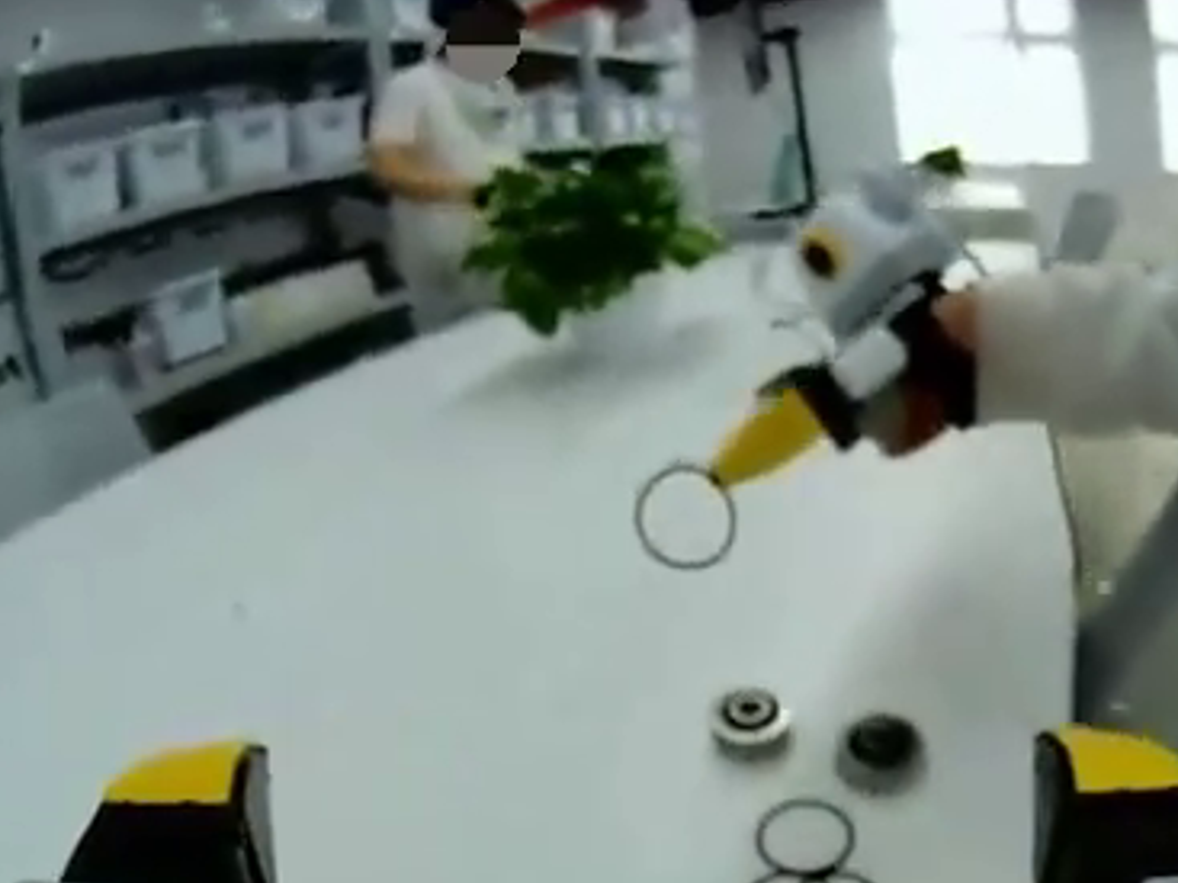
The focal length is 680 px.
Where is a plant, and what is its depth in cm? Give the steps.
Pixel: (582, 223)
Edge pixels: (487, 271), (676, 183)
Span in the image = √((676 - 487)² + (271 - 183)²) = 208 px
Actual span ≈ 28.7 cm
Depth = focal length · actual span / span in the image = 680 · 28.7 / 208 = 93.8 cm
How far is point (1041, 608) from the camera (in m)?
0.369
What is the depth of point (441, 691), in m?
0.384
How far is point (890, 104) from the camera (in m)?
4.625
